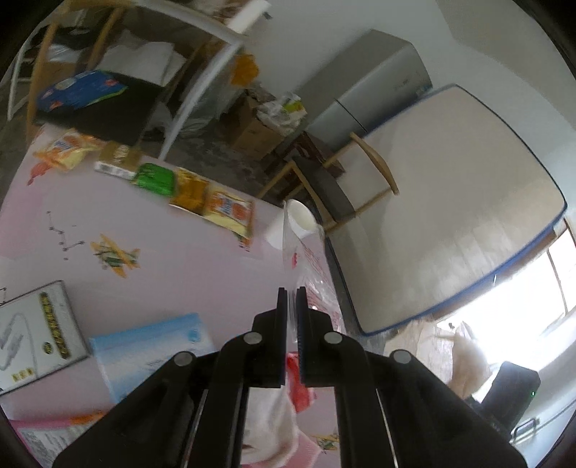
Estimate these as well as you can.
- Pick the farther one: the spot at (232, 59) or the point @ (151, 349).
- The spot at (232, 59)
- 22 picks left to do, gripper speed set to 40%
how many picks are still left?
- There are 22 picks left.
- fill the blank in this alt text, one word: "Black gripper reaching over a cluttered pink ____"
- Table
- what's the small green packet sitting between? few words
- gold can and orange packet
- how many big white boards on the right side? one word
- One
